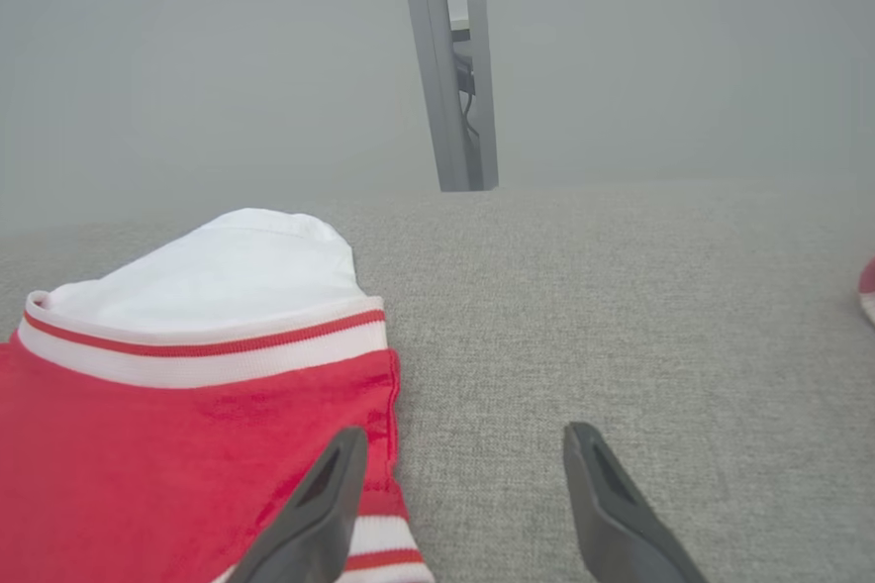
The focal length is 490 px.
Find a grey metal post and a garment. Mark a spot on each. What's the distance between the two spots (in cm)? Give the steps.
Grey metal post: at (447, 97), depth ≈ 50.6 cm
Garment: at (71, 446), depth ≈ 15.3 cm
Gap across the image ≈ 32.0 cm
Depth gap = 50.6 - 15.3 = 35.3 cm
Distance = sqrt(gap across the image^2 + depth gap^2) = sqrt(32.0^2 + 35.3^2) = 47.6 cm
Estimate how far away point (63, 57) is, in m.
0.525
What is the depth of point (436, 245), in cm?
23.4
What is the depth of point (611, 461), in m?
0.092
